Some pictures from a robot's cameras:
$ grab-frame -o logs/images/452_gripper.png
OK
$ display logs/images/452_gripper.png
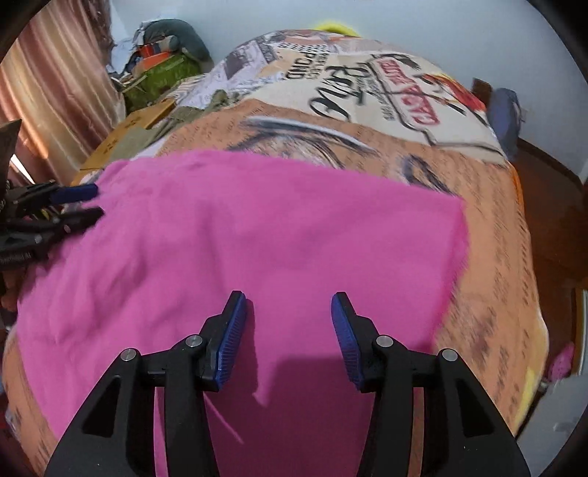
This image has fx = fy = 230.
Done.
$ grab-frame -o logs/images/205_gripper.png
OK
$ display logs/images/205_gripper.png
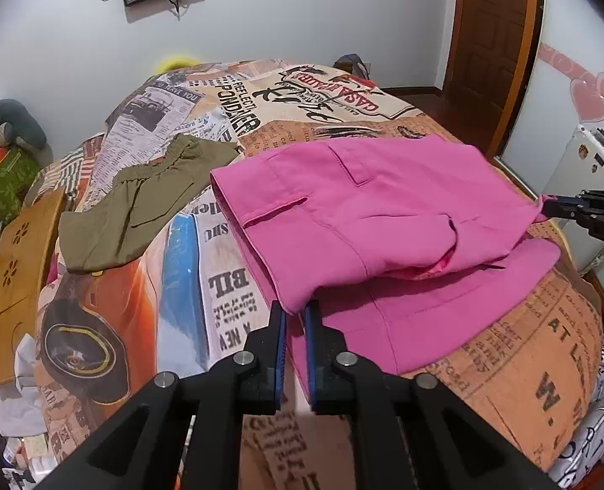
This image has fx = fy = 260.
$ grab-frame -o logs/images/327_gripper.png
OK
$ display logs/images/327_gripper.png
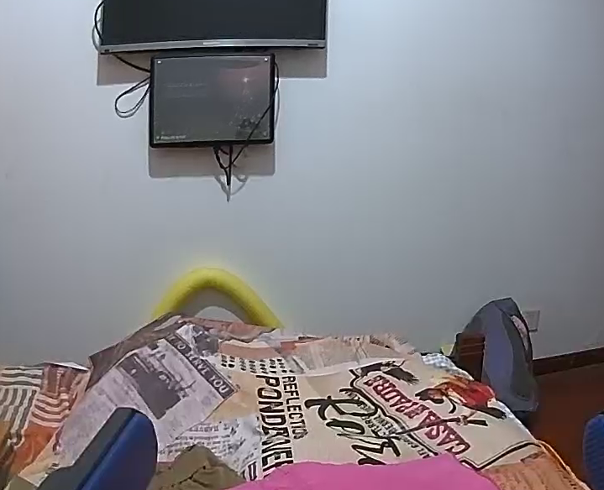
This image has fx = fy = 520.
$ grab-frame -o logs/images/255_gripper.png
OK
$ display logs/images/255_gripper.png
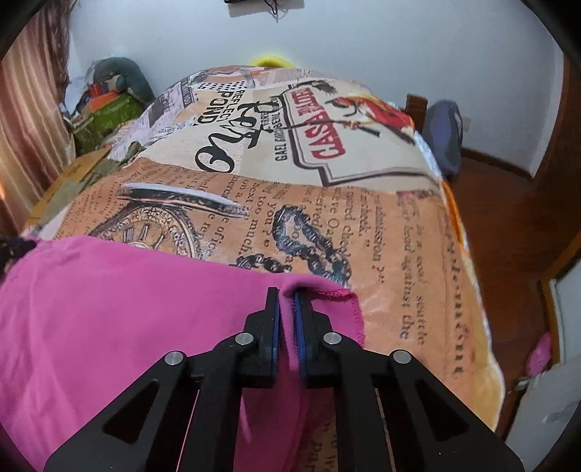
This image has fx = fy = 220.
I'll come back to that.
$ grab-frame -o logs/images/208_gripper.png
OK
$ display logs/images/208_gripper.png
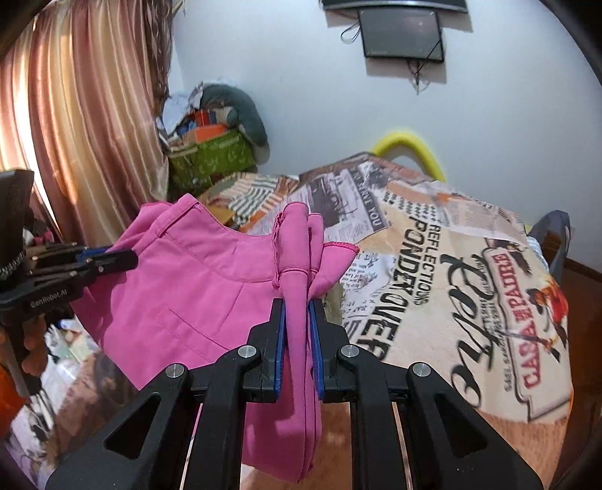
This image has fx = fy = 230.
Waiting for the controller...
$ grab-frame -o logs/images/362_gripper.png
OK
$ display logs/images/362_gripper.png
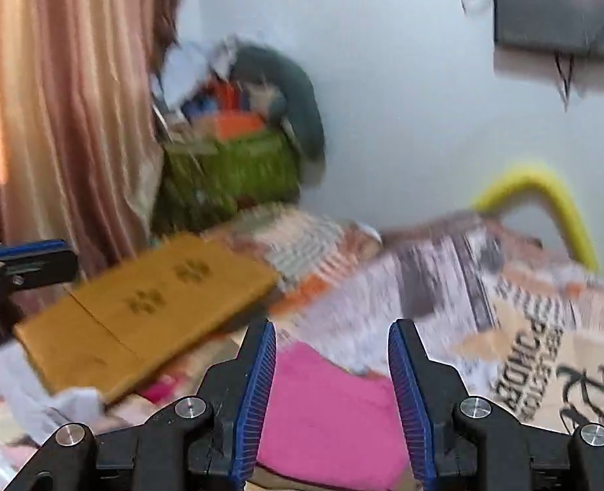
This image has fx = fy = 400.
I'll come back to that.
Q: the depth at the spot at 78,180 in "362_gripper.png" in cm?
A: ~150.2 cm
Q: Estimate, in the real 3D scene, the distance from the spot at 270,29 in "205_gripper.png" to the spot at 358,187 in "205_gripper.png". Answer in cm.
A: ~150.2 cm
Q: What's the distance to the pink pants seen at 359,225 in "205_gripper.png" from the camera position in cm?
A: ~15.2 cm
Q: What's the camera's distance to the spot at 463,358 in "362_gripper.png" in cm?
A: ~53.9 cm
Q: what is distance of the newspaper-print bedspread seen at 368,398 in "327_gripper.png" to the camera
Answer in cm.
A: ~82.6 cm
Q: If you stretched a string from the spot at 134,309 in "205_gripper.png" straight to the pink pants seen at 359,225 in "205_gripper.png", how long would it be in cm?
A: ~23.8 cm
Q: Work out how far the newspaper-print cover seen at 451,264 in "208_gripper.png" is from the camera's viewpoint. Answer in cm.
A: ~34.3 cm
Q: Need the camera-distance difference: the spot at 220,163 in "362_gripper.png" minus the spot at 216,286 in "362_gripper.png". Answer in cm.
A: ~68.6 cm
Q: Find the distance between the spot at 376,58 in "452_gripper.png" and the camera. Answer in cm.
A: ~33.0 cm
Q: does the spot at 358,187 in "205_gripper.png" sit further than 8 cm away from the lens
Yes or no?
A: Yes
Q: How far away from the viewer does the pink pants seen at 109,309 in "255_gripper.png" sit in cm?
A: ~10.5 cm
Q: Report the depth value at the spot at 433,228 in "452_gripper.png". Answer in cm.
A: ~12.9 cm
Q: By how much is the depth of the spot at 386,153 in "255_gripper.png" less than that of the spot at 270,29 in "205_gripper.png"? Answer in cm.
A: 86.8 cm
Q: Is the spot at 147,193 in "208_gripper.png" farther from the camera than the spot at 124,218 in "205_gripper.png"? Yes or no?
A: Yes
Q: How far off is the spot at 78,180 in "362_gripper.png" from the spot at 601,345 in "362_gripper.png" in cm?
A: ~178.4 cm
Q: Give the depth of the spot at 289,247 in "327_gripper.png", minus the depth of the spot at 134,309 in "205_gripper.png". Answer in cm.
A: 154.4 cm
